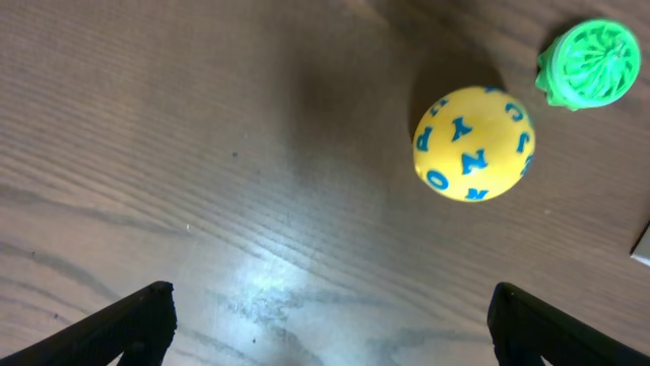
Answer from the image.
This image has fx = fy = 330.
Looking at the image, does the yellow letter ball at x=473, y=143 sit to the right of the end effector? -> yes
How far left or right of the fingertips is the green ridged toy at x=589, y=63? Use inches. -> right: 6.3 inches
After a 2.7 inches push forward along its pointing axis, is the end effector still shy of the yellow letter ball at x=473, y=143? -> yes
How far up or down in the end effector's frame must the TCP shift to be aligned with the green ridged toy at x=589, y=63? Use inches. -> up: 2.0 inches
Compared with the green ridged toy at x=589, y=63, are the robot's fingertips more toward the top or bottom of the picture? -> bottom
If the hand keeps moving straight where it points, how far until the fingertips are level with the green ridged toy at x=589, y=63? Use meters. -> approx. 0.142 meters
